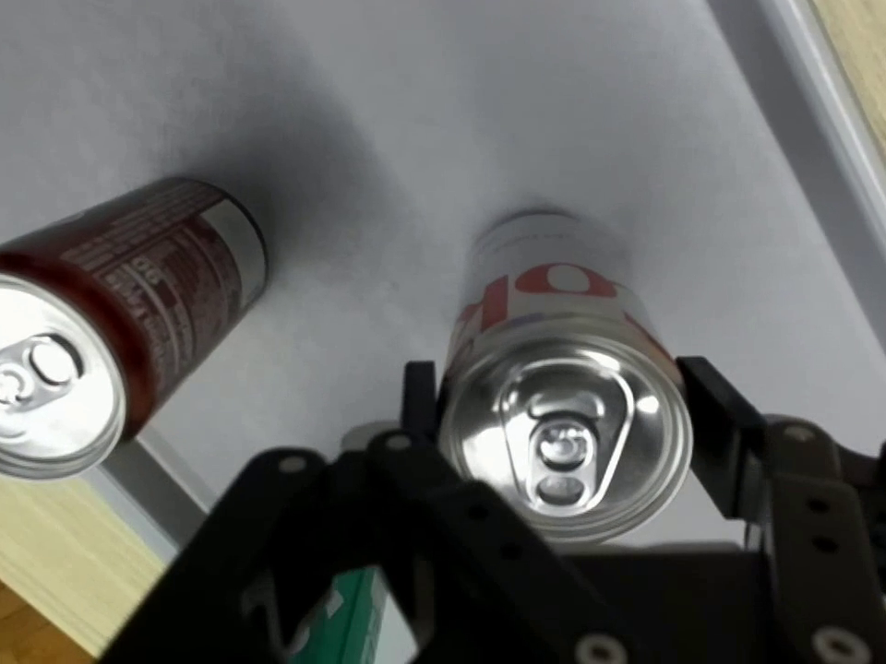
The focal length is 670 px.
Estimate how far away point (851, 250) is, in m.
0.220
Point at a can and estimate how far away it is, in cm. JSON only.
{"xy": [54, 337], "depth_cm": 15.1}
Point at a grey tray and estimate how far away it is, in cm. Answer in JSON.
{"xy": [400, 118], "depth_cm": 22.4}
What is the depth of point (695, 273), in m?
0.234
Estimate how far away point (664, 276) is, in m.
0.235
